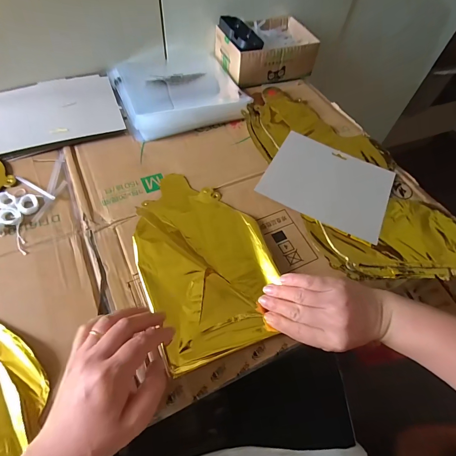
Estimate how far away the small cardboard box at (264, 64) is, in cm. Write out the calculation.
Opposite edges: (214, 51), (318, 51)
Actual size ≈ 22.0 cm
Size in the image = 318 - 214 = 104 px
Focal length ≈ 290 px
Distance = focal length × actual size / size in the image = 290 × 22.0 / 104 = 61.3 cm
